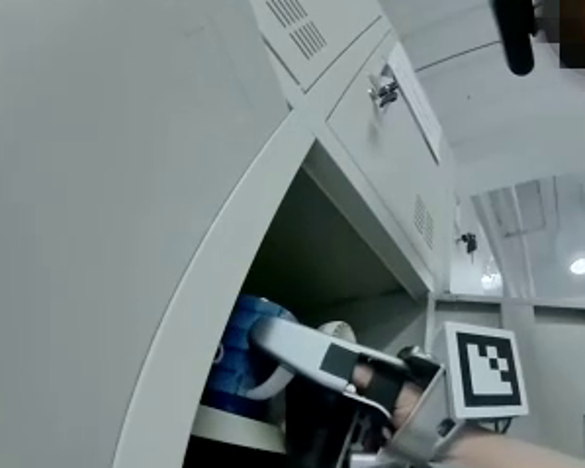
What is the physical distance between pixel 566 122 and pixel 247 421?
6.665ft

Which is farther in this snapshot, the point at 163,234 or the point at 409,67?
the point at 409,67

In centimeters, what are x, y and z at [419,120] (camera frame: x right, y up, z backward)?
(21.3, 21.8, -51.8)

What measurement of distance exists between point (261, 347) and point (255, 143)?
13.2cm

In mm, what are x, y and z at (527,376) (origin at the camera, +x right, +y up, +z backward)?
(257, -151, -231)

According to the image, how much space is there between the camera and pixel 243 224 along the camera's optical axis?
0.606 ft

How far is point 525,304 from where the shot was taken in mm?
291

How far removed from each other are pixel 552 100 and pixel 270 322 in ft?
6.424

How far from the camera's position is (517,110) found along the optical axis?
1412 millimetres

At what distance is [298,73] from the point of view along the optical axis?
10.63 inches

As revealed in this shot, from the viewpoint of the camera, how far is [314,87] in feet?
0.931

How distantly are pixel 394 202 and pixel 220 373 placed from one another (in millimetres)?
261

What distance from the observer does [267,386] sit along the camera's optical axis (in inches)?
7.84

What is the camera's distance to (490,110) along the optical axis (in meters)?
1.503

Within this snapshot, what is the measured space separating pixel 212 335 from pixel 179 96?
117 millimetres

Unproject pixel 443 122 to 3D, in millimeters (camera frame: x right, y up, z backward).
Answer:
(850, 734, -1691)

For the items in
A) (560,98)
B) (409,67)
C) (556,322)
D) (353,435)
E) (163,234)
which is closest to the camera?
(163,234)

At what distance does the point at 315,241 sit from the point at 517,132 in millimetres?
1763

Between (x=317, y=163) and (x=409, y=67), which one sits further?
(x=409, y=67)

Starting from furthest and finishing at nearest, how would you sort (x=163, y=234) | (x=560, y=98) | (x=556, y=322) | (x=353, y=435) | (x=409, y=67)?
(x=560, y=98) → (x=409, y=67) → (x=556, y=322) → (x=353, y=435) → (x=163, y=234)

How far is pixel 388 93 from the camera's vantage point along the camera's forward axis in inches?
14.02

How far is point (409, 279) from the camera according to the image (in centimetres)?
35.0

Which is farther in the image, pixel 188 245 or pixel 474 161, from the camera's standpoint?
pixel 474 161
